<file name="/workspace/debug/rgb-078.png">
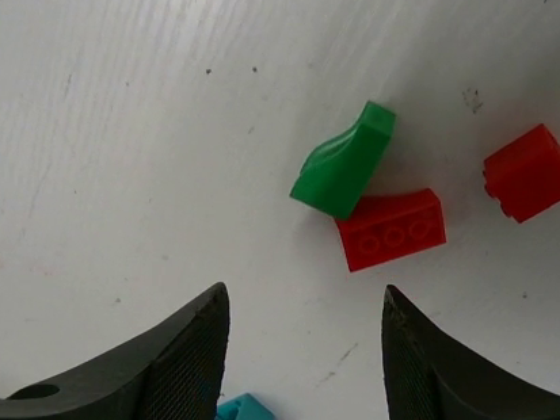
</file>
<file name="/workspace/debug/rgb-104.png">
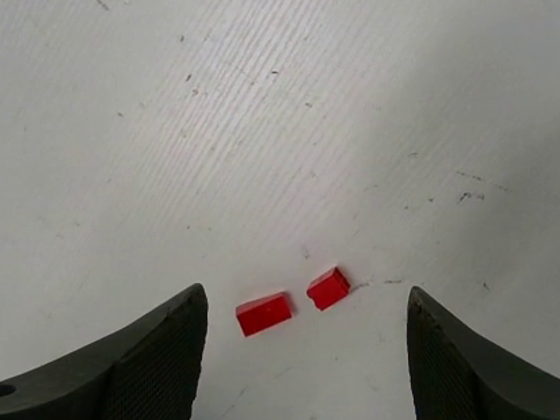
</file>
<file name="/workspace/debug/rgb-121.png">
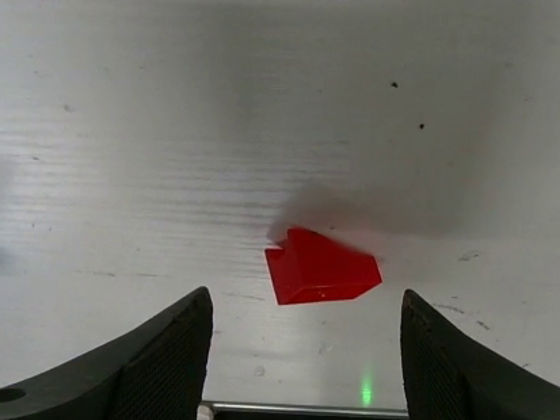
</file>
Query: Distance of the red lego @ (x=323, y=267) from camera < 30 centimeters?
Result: yes
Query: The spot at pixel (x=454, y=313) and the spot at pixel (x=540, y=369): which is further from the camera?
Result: the spot at pixel (x=540, y=369)
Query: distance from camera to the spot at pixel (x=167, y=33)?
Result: 11.2 centimeters
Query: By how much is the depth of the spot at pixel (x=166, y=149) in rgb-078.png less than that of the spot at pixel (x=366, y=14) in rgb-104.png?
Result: 10.8 centimeters
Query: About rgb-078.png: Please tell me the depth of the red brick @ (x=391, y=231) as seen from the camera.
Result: 15.9 centimeters
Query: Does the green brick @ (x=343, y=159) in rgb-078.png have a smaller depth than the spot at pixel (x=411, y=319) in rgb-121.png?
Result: no
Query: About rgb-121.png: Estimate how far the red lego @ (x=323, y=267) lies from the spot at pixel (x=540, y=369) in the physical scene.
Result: 15.6 centimeters
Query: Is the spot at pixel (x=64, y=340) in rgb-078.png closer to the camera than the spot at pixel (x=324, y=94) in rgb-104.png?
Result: yes
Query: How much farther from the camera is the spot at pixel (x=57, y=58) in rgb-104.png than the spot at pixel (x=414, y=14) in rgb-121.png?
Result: 24.1 centimeters
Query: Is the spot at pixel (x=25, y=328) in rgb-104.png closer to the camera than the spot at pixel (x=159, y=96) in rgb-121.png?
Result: no
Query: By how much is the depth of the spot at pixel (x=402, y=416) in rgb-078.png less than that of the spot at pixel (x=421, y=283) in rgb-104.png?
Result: 20.9 centimeters
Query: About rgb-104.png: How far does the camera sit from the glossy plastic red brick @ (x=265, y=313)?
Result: 33.0 centimeters
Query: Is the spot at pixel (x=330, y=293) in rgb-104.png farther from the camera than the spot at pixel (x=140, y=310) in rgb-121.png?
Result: yes
